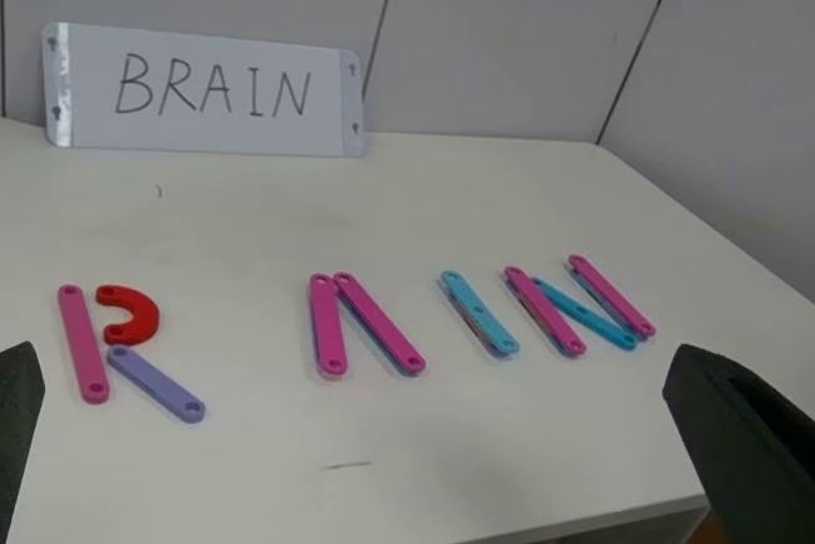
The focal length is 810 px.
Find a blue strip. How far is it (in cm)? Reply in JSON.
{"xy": [615, 333], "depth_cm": 71.5}
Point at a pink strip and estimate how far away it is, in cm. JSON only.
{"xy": [531, 298], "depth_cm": 72.4}
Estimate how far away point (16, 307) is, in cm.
57.8
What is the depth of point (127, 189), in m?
0.738
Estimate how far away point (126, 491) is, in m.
0.473
